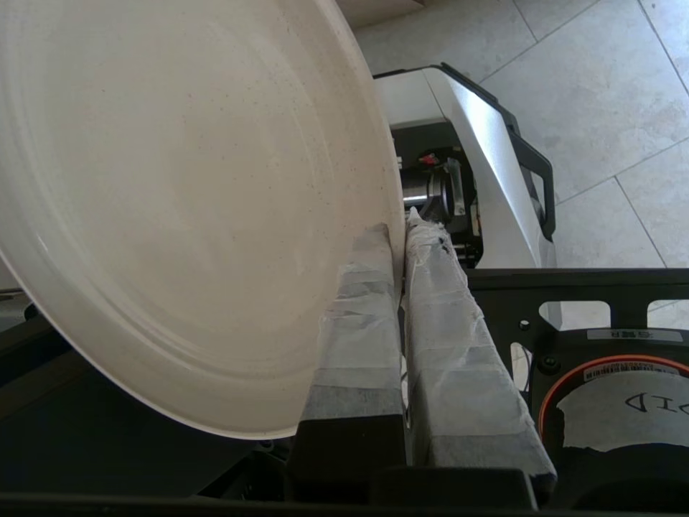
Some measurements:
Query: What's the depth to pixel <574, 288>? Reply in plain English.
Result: Estimated at 0.234 metres.
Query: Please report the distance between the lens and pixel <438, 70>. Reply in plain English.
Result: About 0.782 metres.
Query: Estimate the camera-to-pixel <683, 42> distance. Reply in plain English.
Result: 0.832 metres, roughly.
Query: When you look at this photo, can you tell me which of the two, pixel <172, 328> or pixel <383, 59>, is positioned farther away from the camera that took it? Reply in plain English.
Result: It's pixel <383, 59>.
